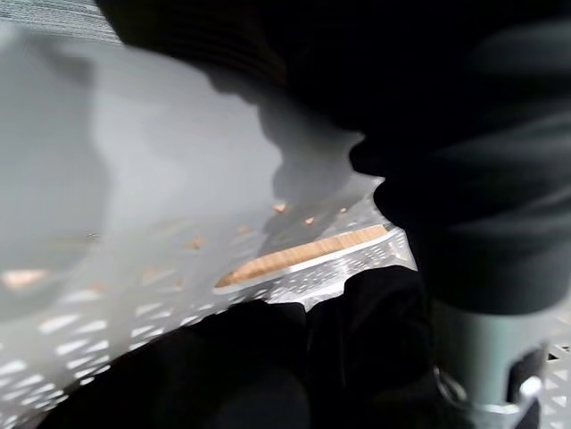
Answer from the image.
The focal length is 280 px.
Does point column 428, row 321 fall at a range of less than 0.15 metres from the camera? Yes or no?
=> Yes.
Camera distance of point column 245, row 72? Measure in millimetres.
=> 62 millimetres.
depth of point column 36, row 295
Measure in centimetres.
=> 5.1 centimetres.
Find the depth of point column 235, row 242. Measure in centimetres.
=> 8.3 centimetres.
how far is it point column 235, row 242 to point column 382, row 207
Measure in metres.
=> 0.043 metres.
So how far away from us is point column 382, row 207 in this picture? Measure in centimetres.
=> 6.7 centimetres.
